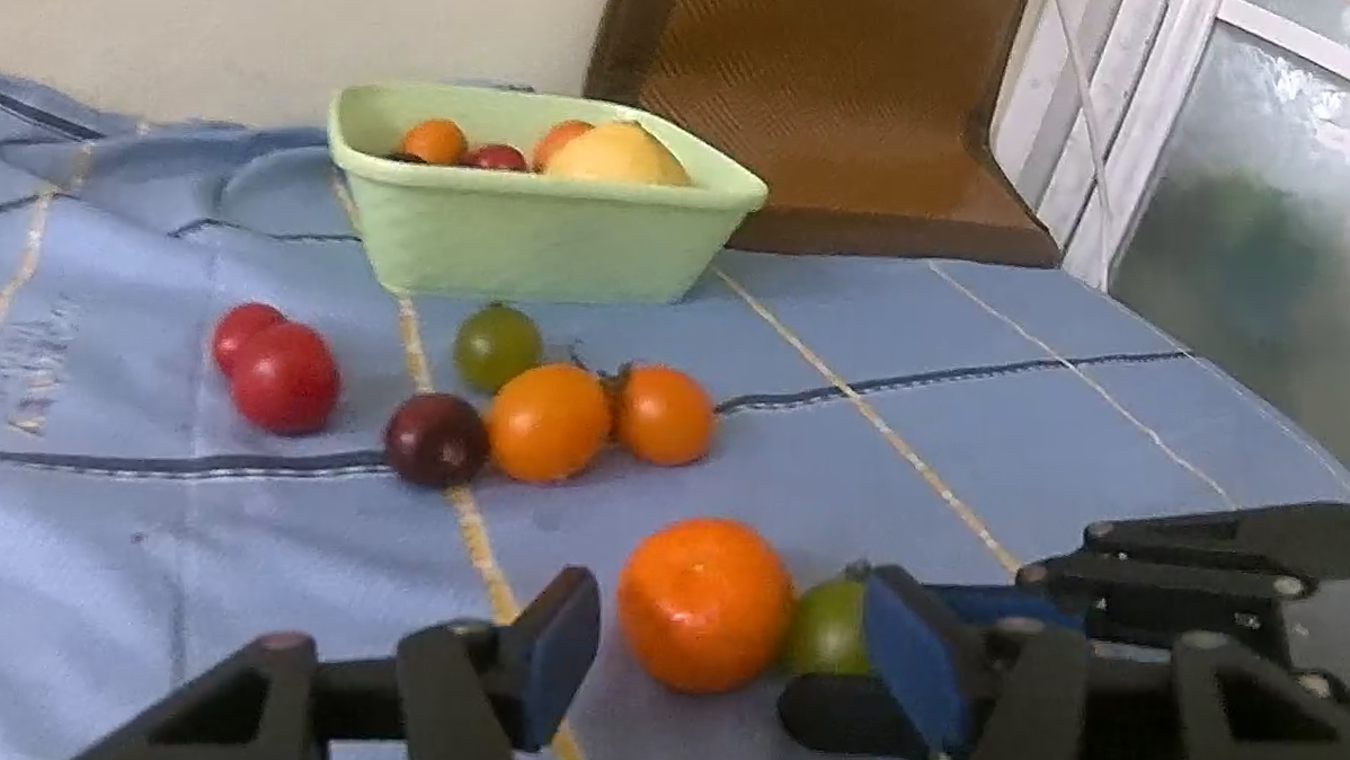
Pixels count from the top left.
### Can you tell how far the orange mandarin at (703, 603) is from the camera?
Roughly 6 inches.

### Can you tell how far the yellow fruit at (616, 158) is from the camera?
Roughly 12 inches.

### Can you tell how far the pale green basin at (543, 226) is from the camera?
Roughly 11 inches.

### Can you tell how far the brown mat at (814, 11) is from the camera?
Roughly 20 inches.

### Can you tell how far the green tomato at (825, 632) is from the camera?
Roughly 7 inches.

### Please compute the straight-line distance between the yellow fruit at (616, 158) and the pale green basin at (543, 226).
Roughly 2 inches.

